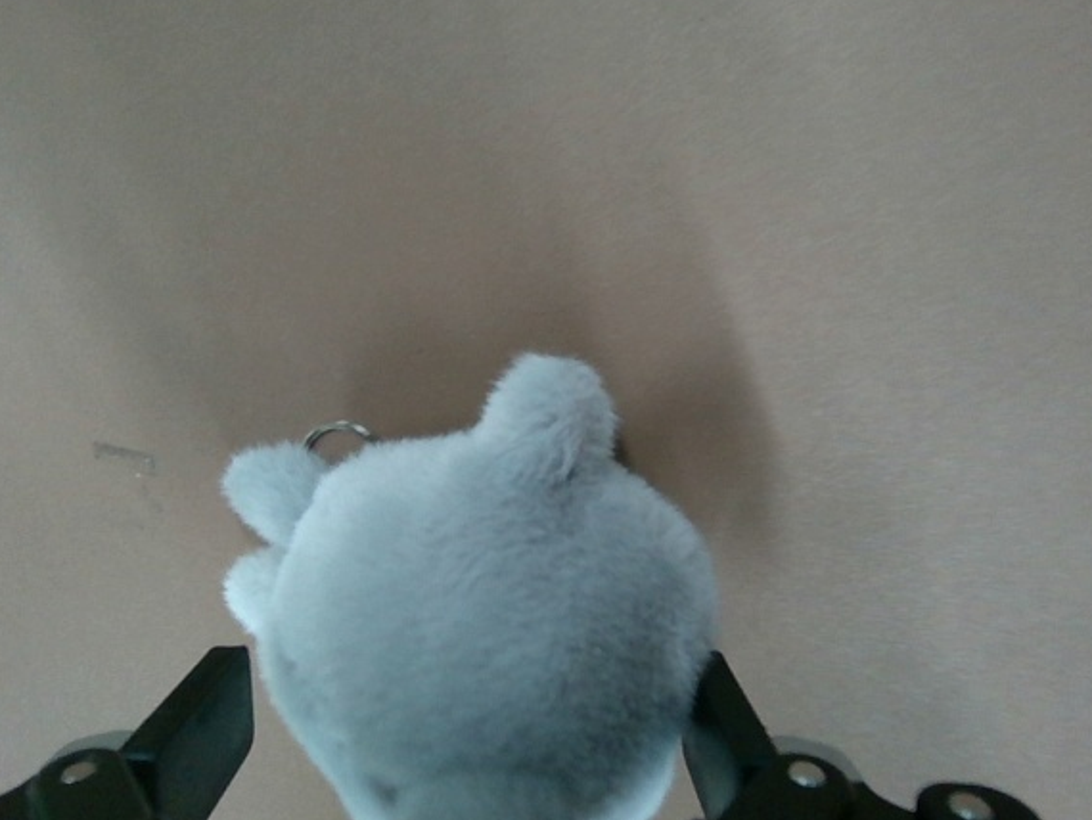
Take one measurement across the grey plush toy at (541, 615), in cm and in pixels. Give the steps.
Physical size ~ 8.1 cm
Endpoints: (277, 706), (708, 558)
Size in the image = sqrt((708 - 277)**2 + (706 - 558)**2) = 456 px
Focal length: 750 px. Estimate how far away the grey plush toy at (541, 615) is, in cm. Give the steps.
Distance from the camera = focal length * physical size / size in the image = 750 * 8.1 / 456 = 13.3 cm
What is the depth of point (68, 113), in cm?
18.0
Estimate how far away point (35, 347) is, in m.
0.198
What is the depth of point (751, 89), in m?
0.145
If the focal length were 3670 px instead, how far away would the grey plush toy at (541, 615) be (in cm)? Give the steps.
Distance from the camera = focal length * physical size / size in the image = 3670 * 8.1 / 456 = 65.2 cm
